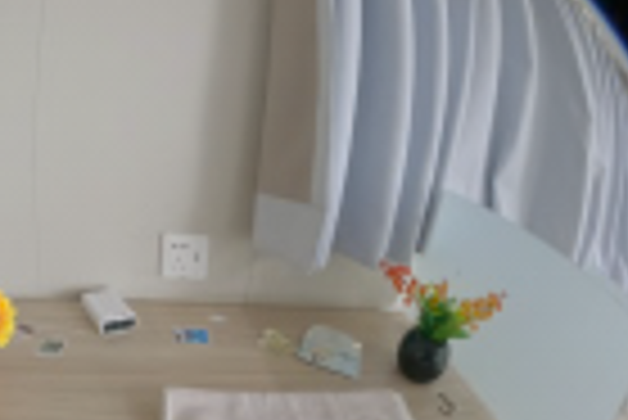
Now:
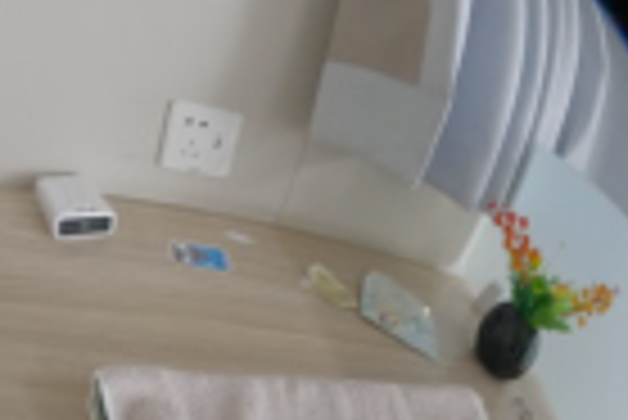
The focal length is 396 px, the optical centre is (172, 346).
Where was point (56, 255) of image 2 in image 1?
[104, 344]
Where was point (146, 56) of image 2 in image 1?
[142, 205]
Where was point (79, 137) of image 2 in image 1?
[105, 263]
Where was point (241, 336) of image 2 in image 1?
[217, 380]
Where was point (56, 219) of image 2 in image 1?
[101, 322]
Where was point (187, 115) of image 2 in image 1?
[172, 242]
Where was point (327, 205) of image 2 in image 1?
[278, 283]
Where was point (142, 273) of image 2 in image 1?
[157, 350]
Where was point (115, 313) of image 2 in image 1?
[144, 375]
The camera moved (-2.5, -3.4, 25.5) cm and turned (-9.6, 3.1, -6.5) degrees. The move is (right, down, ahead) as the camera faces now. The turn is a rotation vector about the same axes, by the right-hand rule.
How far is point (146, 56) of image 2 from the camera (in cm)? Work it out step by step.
In image 1: (142, 205)
Lens distortion: too large to triangulate
Depth ~ 35.8 cm
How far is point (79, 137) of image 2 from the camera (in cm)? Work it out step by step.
In image 1: (105, 263)
Lens distortion: too large to triangulate
Depth ~ 42.5 cm
